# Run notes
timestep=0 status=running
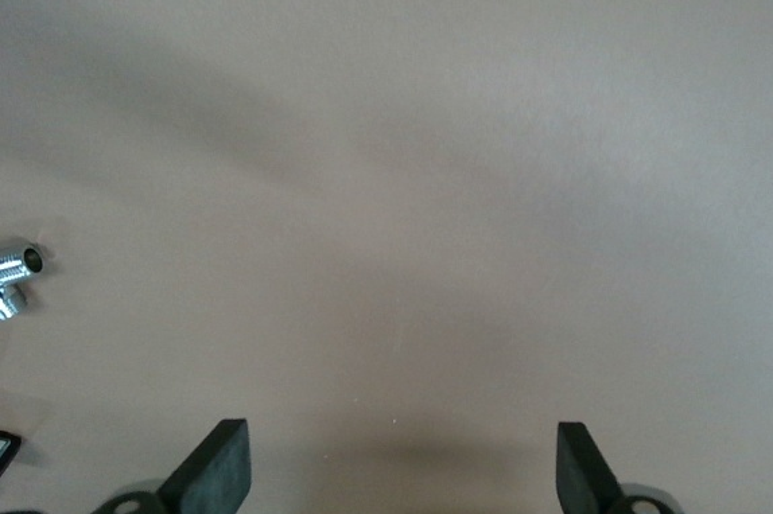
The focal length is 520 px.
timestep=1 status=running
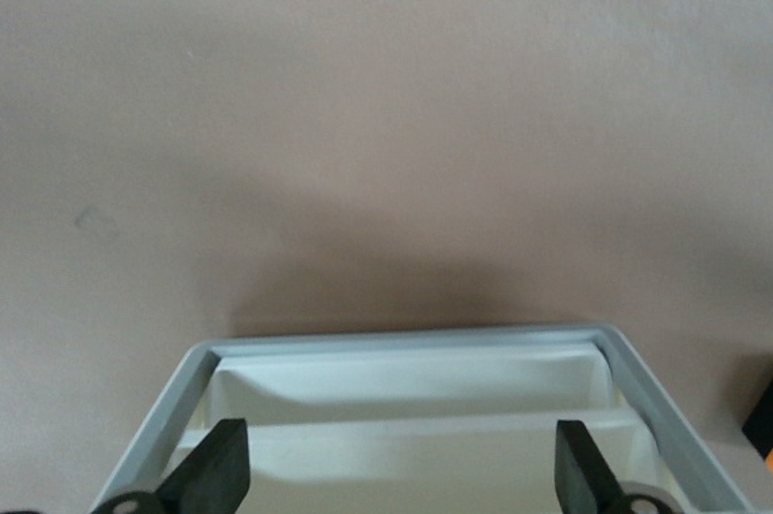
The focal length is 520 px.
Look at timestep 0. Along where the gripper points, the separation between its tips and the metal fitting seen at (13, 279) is 12 cm.
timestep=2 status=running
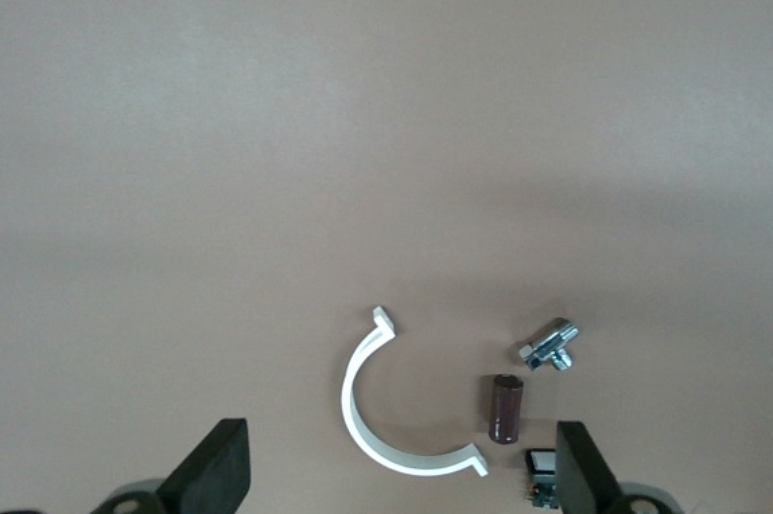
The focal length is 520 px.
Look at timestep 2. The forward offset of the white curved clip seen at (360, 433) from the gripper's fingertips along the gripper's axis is 33 cm.
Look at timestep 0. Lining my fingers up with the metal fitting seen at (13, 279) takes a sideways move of 22 cm left.
